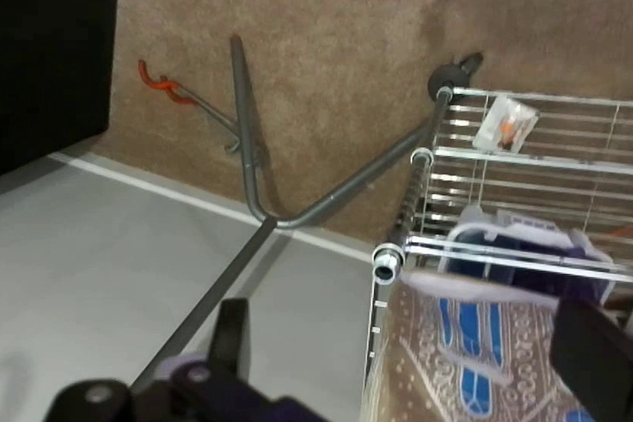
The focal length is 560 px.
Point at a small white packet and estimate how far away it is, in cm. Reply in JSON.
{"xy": [513, 118], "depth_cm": 111.3}
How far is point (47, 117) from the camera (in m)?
1.398
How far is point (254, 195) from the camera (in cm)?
132.9
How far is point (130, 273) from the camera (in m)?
1.248
